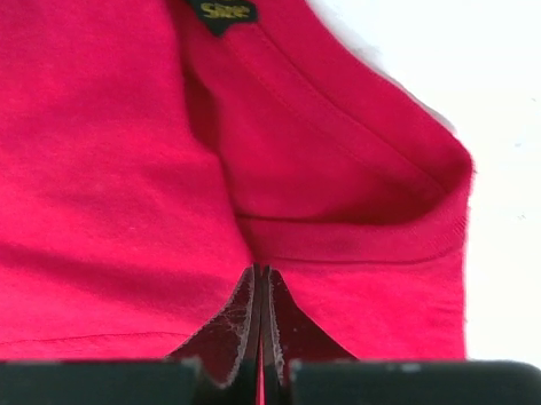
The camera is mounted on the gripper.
What's the spatial distance between the spot at (265, 108) and the spot at (445, 61) (millimetres)?
50 millimeters
What's the spatial distance between the spot at (67, 81) and the spot at (526, 105) (millimetres)?
128 millimeters
What's the spatial distance between the spot at (140, 160) and the spot at (453, 192) (millimetres)?
94 millimeters
Is the spot at (436, 309) nearer than 70 millimeters to the camera or not? Yes or no?
no
From this vantage point, how far off is the spot at (526, 105) (millimetres)?
123 millimeters
Need depth of the spot at (445, 61) from the camera. [millimetres]
120 millimeters
Report the depth value at the spot at (140, 160). [millimetres]
137 millimeters
